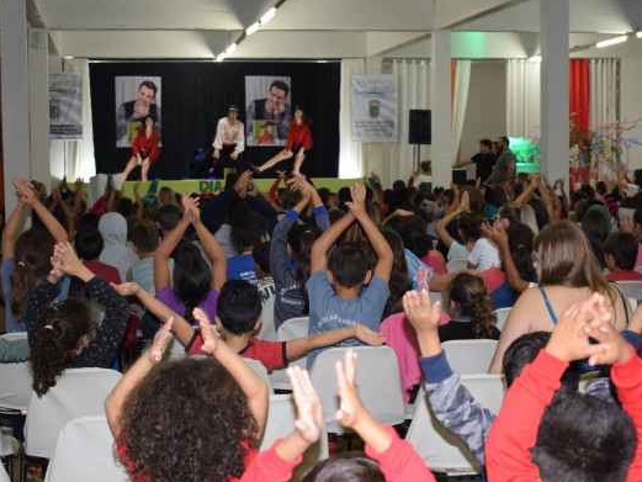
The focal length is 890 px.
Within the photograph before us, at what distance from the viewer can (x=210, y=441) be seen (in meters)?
2.05

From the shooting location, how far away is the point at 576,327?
1676mm

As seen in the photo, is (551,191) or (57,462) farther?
(551,191)

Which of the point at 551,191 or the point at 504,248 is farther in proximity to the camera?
the point at 551,191

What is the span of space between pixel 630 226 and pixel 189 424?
555 centimetres

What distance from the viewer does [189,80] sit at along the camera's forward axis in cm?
1821

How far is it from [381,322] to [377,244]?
513mm

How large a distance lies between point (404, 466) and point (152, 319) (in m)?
3.22

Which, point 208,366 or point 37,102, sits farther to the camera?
point 37,102

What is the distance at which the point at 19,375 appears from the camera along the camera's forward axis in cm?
399

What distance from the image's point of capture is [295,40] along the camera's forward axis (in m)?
17.0

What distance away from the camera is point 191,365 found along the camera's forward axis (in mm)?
2138

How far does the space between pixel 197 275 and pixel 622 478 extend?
288 centimetres

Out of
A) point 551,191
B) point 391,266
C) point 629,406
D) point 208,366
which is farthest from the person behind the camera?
point 551,191

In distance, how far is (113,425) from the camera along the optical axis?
2.33 m

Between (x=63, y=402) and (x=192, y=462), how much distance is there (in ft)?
4.75

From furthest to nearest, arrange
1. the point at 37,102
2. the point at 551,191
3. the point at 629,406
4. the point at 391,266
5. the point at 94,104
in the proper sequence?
the point at 94,104 → the point at 37,102 → the point at 551,191 → the point at 391,266 → the point at 629,406

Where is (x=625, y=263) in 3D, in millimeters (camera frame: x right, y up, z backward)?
(1813, -132, -5235)

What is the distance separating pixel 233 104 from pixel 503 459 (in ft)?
56.0

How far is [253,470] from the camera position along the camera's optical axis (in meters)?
1.74

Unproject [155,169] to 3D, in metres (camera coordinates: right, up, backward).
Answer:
(-3.40, 1.47, -18.34)

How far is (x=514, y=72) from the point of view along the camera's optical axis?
18310 millimetres

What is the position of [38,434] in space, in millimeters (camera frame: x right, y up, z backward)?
(-1053, -723, -3330)
